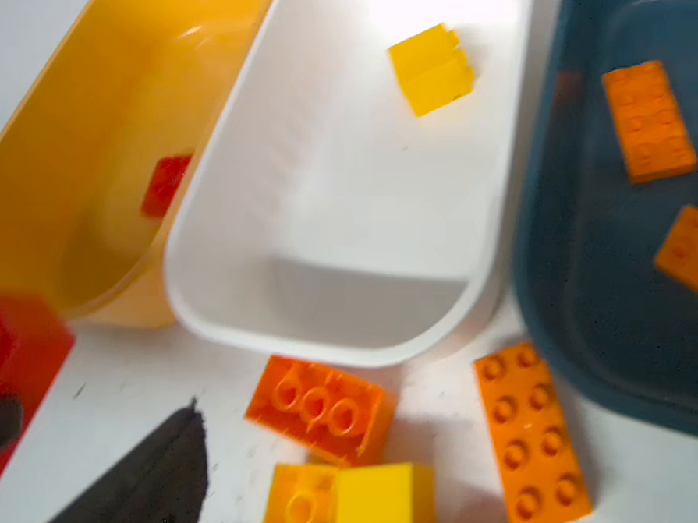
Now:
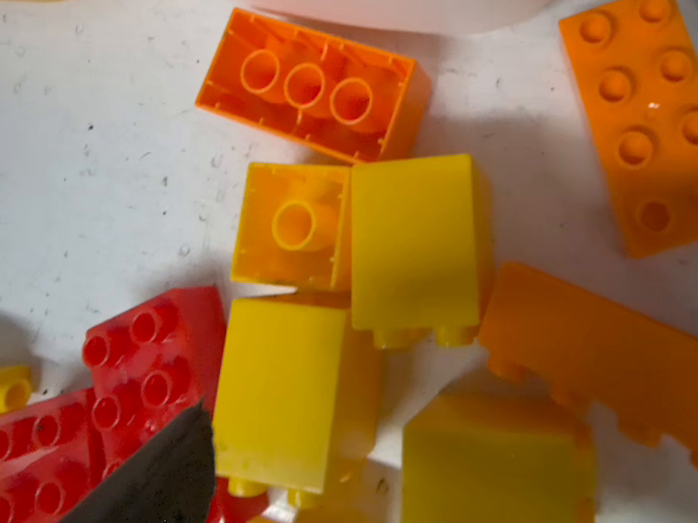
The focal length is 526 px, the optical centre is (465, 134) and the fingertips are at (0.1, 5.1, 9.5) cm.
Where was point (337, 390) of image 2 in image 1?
out of view
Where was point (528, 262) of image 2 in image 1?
out of view
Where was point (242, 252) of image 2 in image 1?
out of view
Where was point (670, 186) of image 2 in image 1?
[535, 485]
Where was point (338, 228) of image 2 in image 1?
[328, 514]
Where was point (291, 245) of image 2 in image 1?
out of view
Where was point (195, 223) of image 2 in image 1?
[232, 502]
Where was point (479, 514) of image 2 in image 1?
out of view
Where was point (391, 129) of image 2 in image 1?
[366, 441]
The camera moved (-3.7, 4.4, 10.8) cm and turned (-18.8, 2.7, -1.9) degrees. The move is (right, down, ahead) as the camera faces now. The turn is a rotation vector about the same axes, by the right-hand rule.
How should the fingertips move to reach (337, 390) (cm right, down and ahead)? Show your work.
Match in image 1: out of view, so can't triangulate
Depth ≈ 12.7 cm
Right of the camera ≈ -3.1 cm
Down from the camera ≈ 5.8 cm
Offset = (right, down, depth) - fingertips = (-3.1, 5.8, 12.7) - (0.1, 5.1, 9.5) = (-3.2, 0.7, 3.2) cm
If I closed now, would that point be between the fingertips? no
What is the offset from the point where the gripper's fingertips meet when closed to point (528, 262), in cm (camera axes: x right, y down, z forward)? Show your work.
Match in image 1: out of view, so can't triangulate
Depth ≈ 15.3 cm
Right of the camera ≈ 1.8 cm
Down from the camera ≈ 3.5 cm
Offset = (right, down, depth) - fingertips = (1.8, 3.5, 15.3) - (0.1, 5.1, 9.5) = (1.7, -1.6, 5.8) cm
If I closed now, would that point be between the fingertips? no
